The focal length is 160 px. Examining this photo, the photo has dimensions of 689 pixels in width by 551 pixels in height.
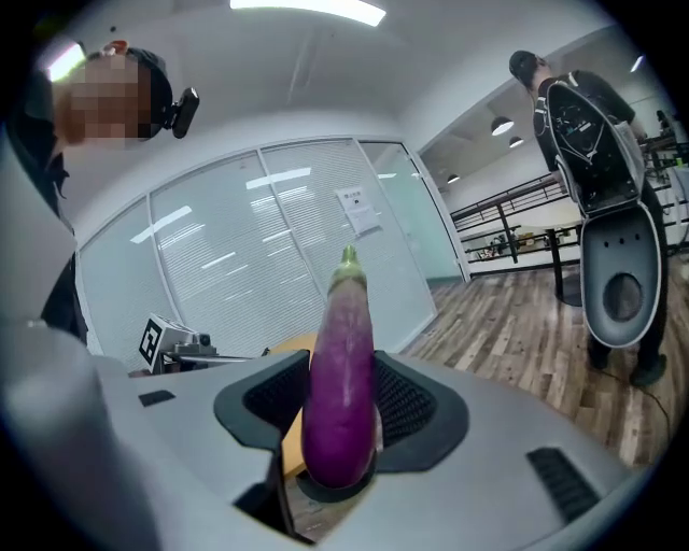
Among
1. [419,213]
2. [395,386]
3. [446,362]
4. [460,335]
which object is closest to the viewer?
[395,386]

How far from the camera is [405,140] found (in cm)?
205.5

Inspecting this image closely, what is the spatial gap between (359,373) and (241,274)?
130.1 cm

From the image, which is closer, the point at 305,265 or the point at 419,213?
the point at 305,265

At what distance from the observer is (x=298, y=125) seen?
143.2cm

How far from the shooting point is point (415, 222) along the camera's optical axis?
6.261 ft

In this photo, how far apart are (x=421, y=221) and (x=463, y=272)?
106.7 centimetres

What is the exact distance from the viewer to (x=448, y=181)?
3.045 metres

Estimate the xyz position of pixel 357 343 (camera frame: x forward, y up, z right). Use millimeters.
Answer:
(97, -46, 9)

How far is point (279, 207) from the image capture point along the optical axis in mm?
1279

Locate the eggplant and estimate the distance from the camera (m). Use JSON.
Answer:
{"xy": [341, 387], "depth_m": 0.081}

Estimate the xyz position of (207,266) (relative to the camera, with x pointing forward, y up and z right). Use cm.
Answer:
(102.4, 4.0, -103.9)

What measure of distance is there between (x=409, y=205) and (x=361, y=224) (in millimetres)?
868

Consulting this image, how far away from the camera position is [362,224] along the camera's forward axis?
155.0cm

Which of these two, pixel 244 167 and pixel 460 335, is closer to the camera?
pixel 244 167

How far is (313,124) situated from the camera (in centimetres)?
150.3

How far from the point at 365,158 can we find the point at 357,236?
1014 millimetres

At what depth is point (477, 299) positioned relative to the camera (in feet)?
5.343
